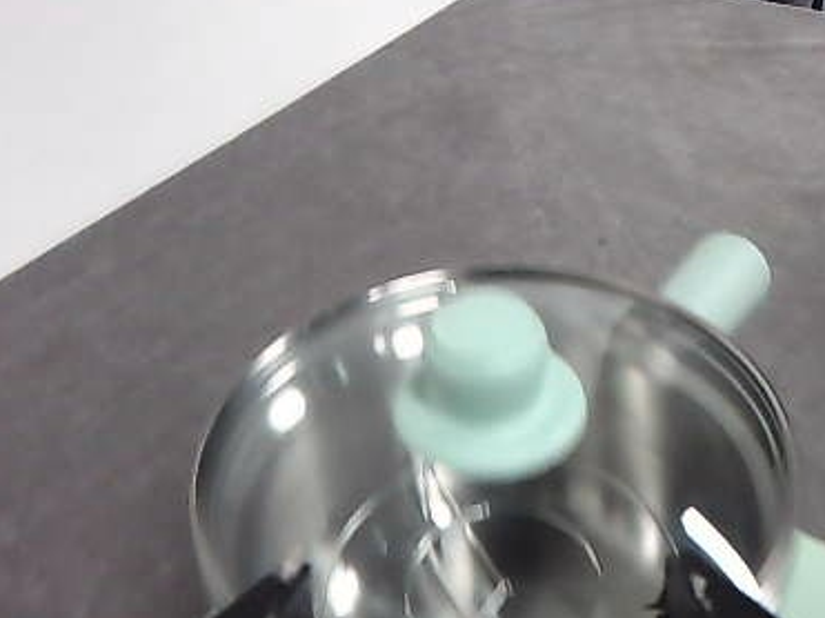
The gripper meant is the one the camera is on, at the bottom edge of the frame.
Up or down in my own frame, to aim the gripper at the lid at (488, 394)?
Go down.
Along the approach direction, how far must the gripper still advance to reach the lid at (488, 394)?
Around 11.7 cm forward.
